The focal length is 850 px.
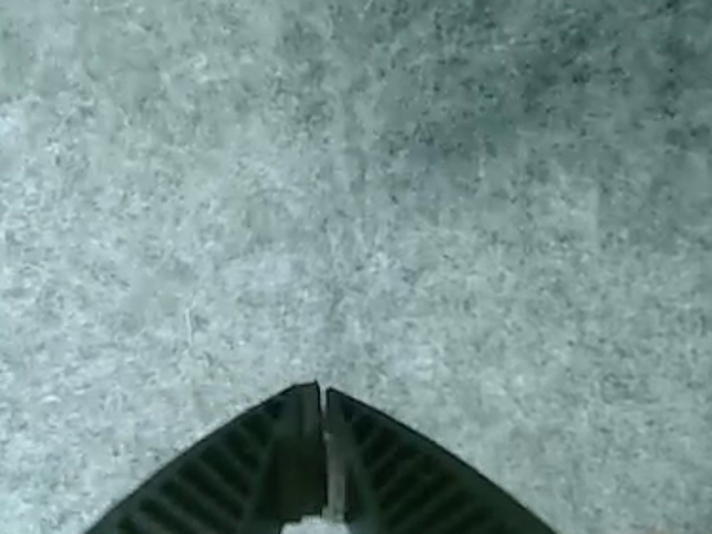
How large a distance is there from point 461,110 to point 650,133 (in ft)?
0.12

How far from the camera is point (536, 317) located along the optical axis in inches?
6.74

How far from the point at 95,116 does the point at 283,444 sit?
8.2 cm

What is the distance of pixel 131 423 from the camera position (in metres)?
0.19

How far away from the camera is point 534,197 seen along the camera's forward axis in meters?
0.16

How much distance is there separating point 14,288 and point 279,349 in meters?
0.06

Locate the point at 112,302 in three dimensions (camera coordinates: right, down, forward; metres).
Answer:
(-0.050, 0.007, 0.179)

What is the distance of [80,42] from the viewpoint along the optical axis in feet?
0.53

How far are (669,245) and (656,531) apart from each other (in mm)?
64

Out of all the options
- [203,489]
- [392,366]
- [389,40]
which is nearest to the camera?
[203,489]

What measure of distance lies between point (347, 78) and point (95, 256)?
6.3 cm

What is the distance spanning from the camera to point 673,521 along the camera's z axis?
0.18 metres

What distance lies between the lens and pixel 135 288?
17.7 cm

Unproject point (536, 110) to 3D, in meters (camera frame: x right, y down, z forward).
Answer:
(0.034, -0.029, 0.159)

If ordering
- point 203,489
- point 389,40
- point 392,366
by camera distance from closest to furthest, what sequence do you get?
point 203,489, point 389,40, point 392,366

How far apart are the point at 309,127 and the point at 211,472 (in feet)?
0.25

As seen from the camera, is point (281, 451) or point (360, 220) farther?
point (360, 220)

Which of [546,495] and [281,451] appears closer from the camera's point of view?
[281,451]

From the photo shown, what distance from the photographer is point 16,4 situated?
0.16 meters

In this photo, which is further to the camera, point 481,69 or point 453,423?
point 453,423

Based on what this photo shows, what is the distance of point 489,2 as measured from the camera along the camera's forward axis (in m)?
0.15

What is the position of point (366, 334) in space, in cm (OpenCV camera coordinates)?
(0.2, 1.4, 17.6)

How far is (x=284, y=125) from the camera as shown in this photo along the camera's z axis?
0.16 metres
